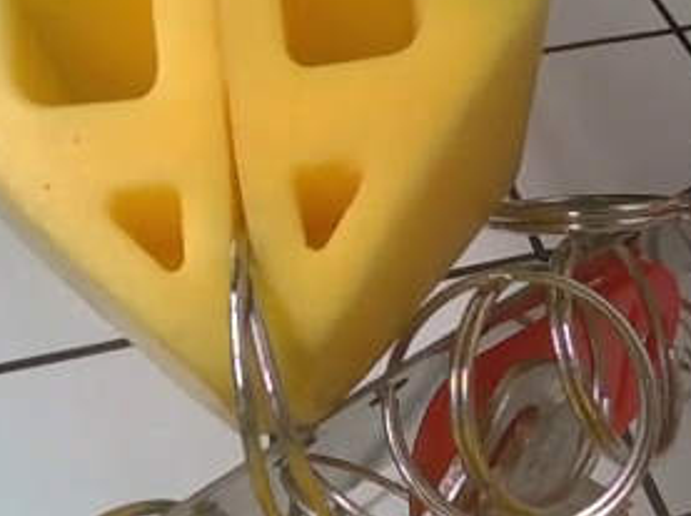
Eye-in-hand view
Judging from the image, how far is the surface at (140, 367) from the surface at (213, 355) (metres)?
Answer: 0.246 metres
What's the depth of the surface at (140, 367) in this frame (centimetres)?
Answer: 30.9 centimetres
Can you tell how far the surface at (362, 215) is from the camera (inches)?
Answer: 2.8 inches
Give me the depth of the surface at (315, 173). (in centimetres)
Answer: 7.1 centimetres
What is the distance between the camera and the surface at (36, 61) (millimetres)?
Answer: 75 millimetres
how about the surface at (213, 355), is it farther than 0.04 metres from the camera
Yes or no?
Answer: Yes
